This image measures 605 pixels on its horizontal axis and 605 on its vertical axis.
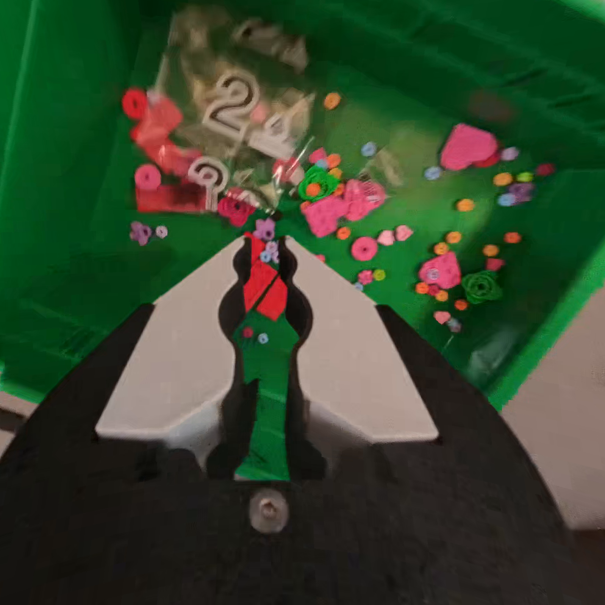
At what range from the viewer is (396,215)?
0.732 feet

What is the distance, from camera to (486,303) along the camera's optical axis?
0.245 m

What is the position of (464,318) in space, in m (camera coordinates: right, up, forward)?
(0.110, -0.008, 0.256)

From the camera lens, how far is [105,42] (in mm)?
146

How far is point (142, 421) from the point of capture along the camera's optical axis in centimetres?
6.5

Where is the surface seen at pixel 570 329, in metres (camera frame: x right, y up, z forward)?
(0.187, -0.016, 0.269)

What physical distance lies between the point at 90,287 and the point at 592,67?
0.264 metres

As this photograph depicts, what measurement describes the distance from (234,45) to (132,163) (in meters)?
0.091

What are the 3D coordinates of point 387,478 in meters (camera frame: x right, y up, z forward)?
(0.014, -0.031, 0.066)

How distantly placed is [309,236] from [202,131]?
9.1 cm

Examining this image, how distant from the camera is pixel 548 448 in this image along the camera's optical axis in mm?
312

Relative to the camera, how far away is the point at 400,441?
68mm

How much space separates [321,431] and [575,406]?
0.304 metres

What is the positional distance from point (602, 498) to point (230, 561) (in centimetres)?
40.9

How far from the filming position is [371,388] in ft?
0.250

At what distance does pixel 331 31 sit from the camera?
158 mm

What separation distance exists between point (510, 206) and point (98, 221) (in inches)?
10.38

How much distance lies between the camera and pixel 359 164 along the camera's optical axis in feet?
0.680
